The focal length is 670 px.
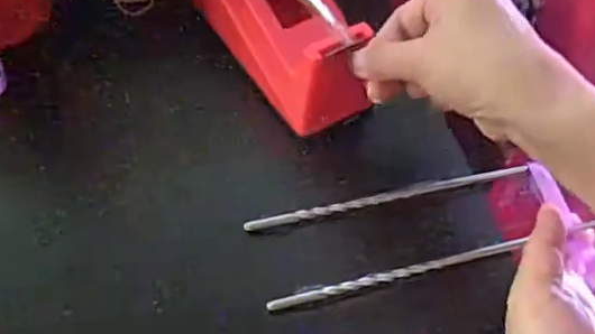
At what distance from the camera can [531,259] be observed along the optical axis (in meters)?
0.328

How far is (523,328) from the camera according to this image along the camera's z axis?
1.013 feet

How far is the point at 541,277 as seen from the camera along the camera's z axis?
1.045ft

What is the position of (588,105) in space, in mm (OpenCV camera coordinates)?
(131, -28, 302)

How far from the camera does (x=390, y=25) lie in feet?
1.262

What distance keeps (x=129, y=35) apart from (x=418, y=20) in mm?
245

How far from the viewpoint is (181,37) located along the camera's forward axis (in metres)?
0.530

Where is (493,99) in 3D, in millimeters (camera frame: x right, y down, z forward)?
(93, -32, 321)

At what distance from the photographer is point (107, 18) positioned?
0.510 metres

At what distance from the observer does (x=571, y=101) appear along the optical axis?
0.305 meters

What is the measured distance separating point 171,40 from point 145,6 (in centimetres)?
3.3

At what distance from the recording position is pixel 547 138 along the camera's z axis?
0.314 meters

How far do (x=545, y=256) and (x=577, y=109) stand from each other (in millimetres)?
74

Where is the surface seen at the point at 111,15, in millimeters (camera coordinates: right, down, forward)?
(-141, -116, 512)

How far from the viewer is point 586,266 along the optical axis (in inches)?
14.94
